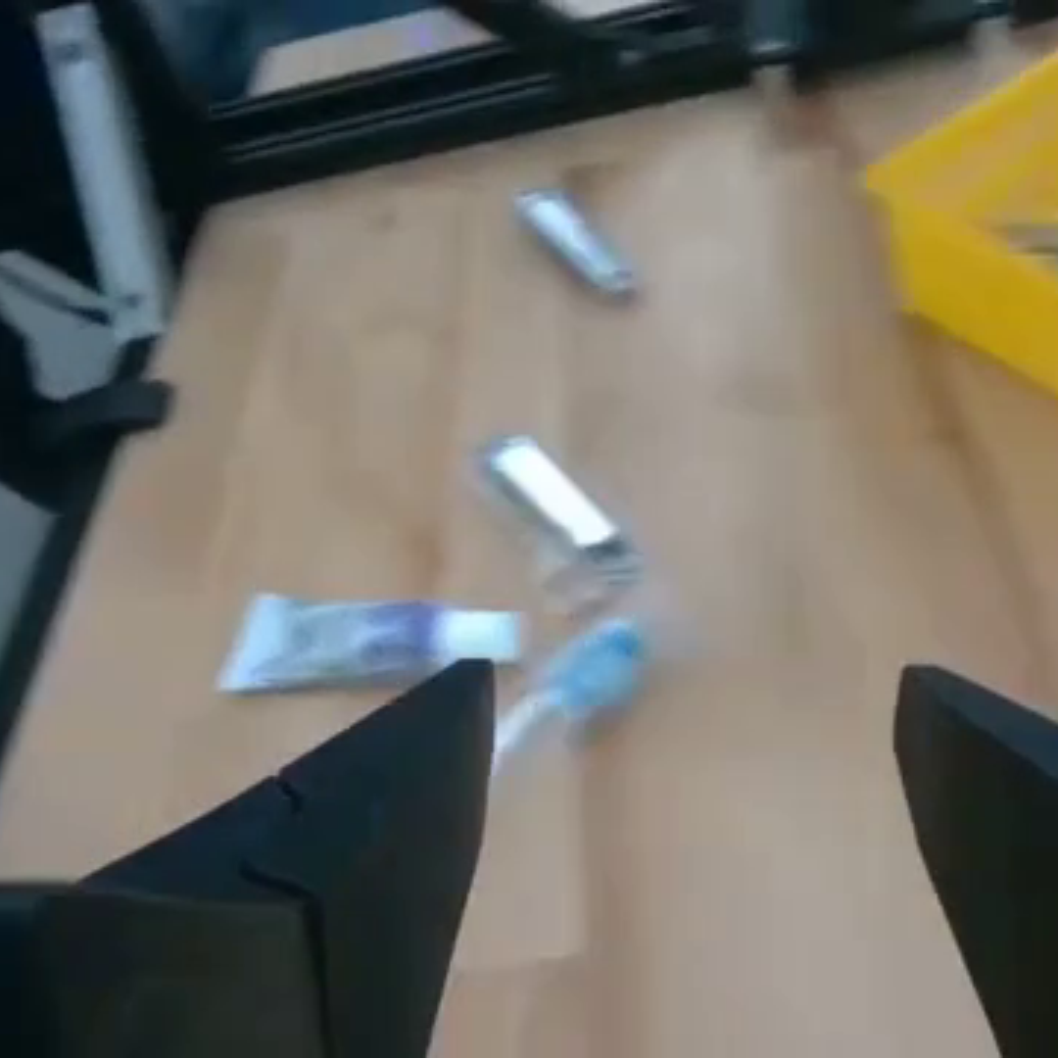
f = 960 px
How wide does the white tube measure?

2.6cm

